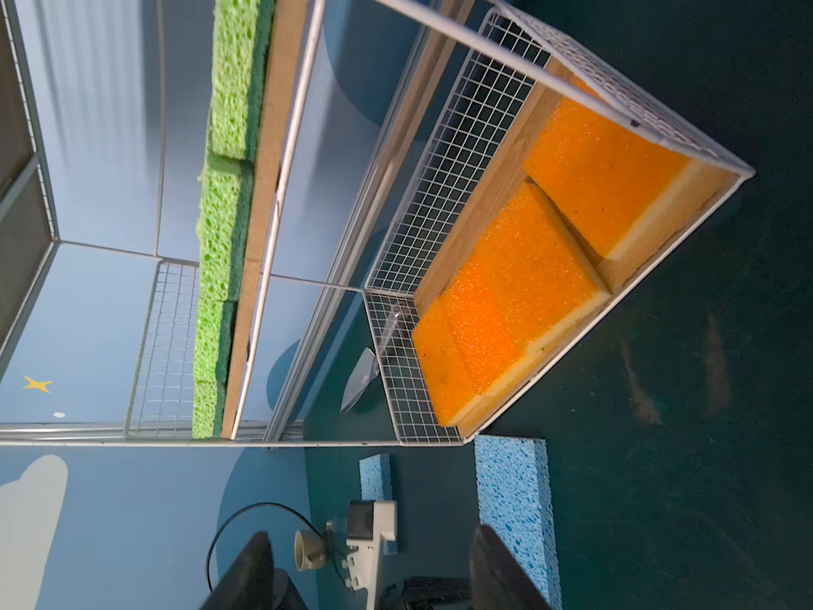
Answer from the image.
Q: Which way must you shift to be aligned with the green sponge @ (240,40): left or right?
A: Left.
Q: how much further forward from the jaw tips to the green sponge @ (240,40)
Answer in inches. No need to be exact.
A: About 5 in.
